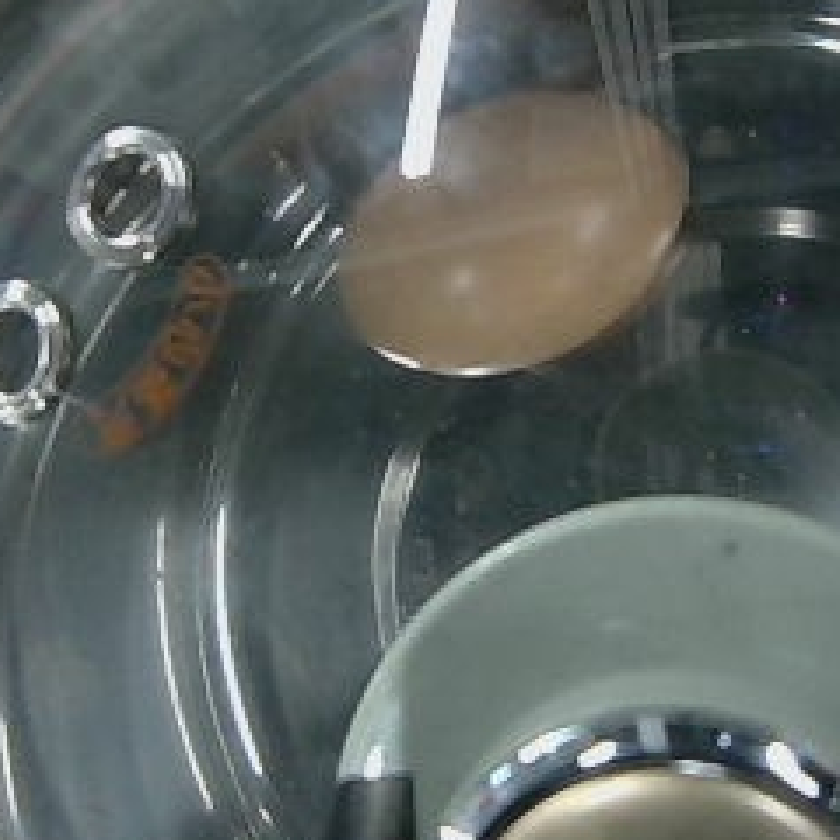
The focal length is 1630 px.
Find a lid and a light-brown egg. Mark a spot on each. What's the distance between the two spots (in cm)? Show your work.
Lid: pixel (491, 180), depth ≈ 25.1 cm
Light-brown egg: pixel (491, 260), depth ≈ 26.1 cm
Offset across the image ≈ 1.2 cm
Depth offset = 26.1 - 25.1 = 1.0 cm
Straight-line distance = √(offset across the image² + depth offset²) = √(1.2² + 1.0²) = 1.6 cm
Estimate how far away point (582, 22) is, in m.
0.220
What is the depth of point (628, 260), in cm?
26.5
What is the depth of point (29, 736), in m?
0.221
